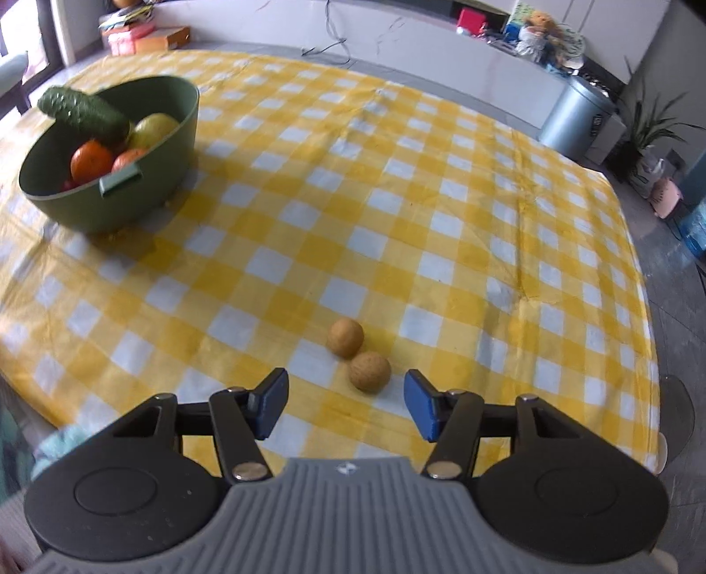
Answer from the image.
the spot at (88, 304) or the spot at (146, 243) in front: the spot at (88, 304)
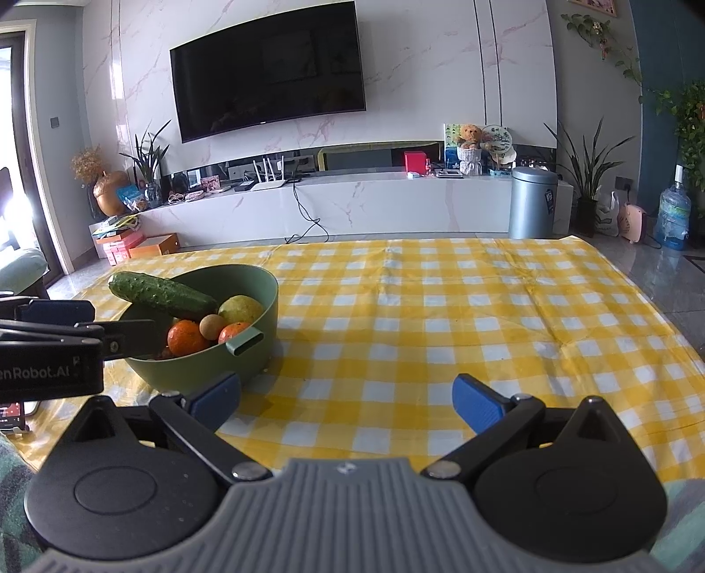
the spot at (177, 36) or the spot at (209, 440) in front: the spot at (209, 440)
